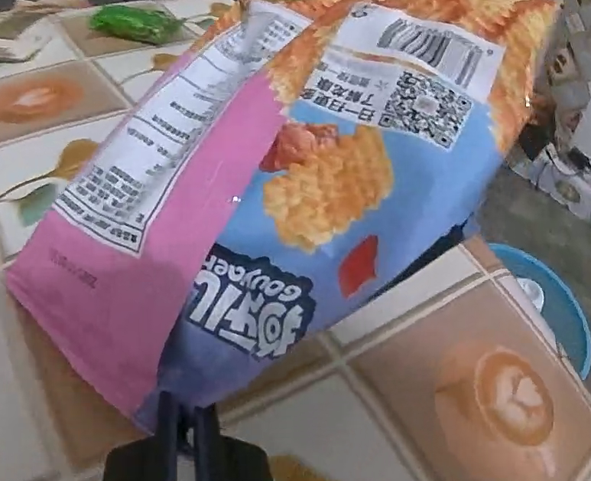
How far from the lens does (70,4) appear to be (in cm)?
57.1

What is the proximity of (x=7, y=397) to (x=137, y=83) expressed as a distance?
0.764ft

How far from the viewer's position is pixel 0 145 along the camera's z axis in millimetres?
229

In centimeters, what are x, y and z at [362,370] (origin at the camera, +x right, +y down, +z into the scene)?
(2.7, 4.8, 17.4)

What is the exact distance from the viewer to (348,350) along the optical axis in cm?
17.9

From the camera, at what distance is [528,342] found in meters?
0.205

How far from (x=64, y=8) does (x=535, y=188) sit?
4.267ft

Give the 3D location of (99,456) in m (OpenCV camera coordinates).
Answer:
(-0.060, 0.068, 0.128)

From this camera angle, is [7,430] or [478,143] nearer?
[478,143]

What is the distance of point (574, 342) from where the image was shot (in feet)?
1.988

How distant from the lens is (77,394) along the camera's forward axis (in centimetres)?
14.1

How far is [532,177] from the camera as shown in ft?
4.283

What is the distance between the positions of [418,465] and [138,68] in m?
0.306

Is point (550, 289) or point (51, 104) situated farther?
point (550, 289)

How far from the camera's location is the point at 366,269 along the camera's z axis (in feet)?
0.333

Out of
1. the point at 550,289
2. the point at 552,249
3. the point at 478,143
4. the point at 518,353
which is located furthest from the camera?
the point at 552,249

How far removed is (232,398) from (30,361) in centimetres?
7.5

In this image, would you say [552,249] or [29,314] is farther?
[552,249]

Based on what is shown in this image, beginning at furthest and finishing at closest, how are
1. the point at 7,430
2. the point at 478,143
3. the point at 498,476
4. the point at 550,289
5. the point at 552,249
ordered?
the point at 552,249 > the point at 550,289 > the point at 498,476 > the point at 7,430 > the point at 478,143

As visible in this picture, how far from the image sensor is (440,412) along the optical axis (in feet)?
0.551

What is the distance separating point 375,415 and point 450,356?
0.155 ft

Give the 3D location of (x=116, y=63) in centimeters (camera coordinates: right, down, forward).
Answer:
(-12.6, -13.6, 31.8)

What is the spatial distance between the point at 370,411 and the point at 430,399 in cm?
2.7
